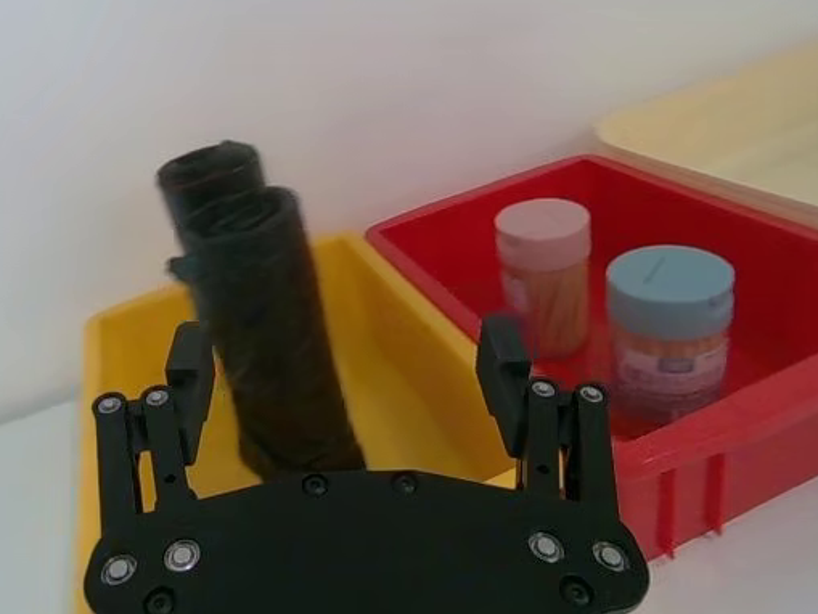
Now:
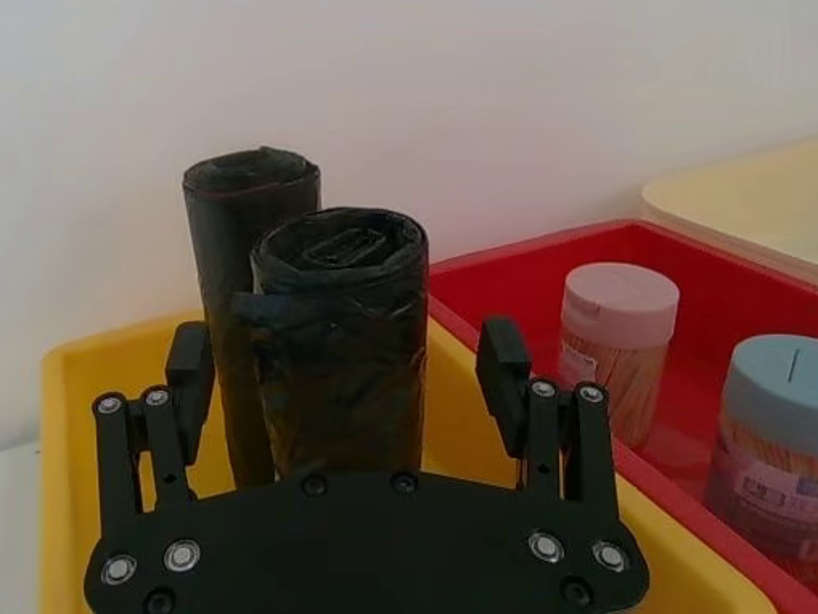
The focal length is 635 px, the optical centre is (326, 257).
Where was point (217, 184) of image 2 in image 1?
[178, 178]
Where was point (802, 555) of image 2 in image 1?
[674, 419]
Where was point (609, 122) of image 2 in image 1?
[561, 68]
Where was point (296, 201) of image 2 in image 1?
[241, 183]
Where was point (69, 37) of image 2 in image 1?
[68, 73]
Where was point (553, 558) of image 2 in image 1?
on the gripper
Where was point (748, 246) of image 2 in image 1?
[678, 169]
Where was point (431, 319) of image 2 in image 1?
[387, 263]
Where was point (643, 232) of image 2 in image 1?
[592, 166]
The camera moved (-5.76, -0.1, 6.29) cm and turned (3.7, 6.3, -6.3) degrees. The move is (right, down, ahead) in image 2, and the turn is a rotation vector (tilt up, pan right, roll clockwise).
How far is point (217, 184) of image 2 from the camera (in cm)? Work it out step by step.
Match in image 1: (178, 178)
Lens distortion: small
Without the rotation = (178, 178) rotated by (-3.7, -6.3, 6.3) degrees = (111, 197)
Shift in x = 111 - 217 = -106 px
Pixels from centre = 111 - 326 = -215 px
Depth = (focal length * move right - pixels from centre * move ahead) / shift = (635 * (-5.76) - (-215) * 6.29) / (-106) = (-3657.6 - (-1352.35)) / (-106) = -2305.25 / (-106) = 21.7 cm
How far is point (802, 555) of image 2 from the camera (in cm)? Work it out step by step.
Match in image 1: (674, 419)
Lens distortion: small
Without the rotation = (674, 419) rotated by (-3.7, -6.3, 6.3) degrees = (573, 487)
Shift in x = 573 - 802 = -229 px
Pixels from centre = 573 - 326 = 247 px
Depth = (focal length * move right - pixels from centre * move ahead) / shift = (635 * (-5.76) - 247 * 6.29) / (-229) = (-3657.6 - 1553.63) / (-229) = -5211.23 / (-229) = 22.8 cm
